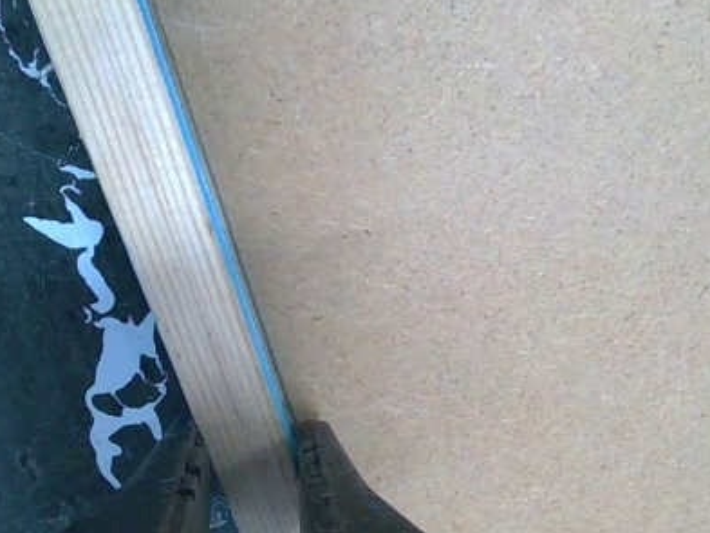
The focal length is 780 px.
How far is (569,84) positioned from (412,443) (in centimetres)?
7.0

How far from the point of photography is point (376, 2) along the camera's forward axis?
123mm

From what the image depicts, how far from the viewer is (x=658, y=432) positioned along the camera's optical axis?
0.520 feet

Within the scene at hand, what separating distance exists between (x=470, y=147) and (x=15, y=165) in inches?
3.04

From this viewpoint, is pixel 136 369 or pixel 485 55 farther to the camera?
pixel 136 369

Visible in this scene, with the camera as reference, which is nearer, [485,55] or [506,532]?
[485,55]

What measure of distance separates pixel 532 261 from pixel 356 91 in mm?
43

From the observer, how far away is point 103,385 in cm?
14.8

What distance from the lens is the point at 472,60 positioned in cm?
12.8

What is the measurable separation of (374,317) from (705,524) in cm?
8.8

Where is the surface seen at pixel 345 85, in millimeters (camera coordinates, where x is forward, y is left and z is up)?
(126, 2, 28)

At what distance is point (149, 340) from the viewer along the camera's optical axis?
14.7 centimetres

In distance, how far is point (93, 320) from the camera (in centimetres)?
14.3

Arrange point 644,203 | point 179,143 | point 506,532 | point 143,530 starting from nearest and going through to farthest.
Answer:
1. point 143,530
2. point 179,143
3. point 644,203
4. point 506,532

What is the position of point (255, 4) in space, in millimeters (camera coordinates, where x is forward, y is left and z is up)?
(120, 15, 39)

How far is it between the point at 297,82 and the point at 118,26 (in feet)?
0.10

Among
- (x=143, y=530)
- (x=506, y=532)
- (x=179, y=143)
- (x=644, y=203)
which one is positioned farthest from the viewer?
(x=506, y=532)

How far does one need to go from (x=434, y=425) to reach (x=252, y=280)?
4.6cm

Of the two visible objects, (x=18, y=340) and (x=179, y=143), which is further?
(x=18, y=340)

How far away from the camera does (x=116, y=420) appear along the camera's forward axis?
151 mm

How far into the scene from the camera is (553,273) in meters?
0.14

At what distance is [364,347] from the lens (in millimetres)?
143

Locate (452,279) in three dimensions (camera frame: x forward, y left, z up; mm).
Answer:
(140, -17, -2)
